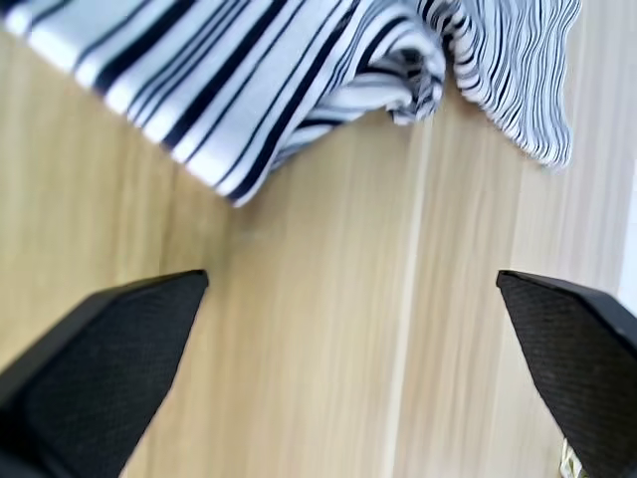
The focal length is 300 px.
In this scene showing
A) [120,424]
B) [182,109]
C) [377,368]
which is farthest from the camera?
[377,368]

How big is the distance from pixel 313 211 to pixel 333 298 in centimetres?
4.2

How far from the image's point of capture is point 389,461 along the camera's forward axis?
184 millimetres

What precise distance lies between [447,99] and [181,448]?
0.216 meters

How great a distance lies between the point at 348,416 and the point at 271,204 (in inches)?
4.53

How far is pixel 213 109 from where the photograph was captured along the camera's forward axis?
3.77 inches

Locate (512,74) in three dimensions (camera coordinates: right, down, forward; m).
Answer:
(0.133, -0.130, 0.215)

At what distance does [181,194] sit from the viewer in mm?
95

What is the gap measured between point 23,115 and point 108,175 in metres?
0.022

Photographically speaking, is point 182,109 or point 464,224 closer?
point 182,109

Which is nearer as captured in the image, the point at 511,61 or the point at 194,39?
the point at 194,39

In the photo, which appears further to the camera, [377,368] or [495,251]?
[495,251]

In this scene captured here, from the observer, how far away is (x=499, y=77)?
0.204 meters

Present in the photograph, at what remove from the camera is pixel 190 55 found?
0.299ft

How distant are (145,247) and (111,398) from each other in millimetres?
47

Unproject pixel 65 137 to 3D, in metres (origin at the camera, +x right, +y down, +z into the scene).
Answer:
(-0.067, -0.031, 0.077)

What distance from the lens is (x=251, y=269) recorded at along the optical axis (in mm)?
113

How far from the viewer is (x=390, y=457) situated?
0.604 feet

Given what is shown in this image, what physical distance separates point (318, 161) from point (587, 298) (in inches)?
3.88

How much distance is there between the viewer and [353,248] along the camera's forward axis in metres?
0.147

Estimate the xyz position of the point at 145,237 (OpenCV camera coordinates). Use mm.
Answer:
(-54, -6, 90)

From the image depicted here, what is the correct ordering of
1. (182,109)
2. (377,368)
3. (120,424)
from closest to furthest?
(120,424), (182,109), (377,368)

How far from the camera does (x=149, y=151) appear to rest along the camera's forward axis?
88 mm
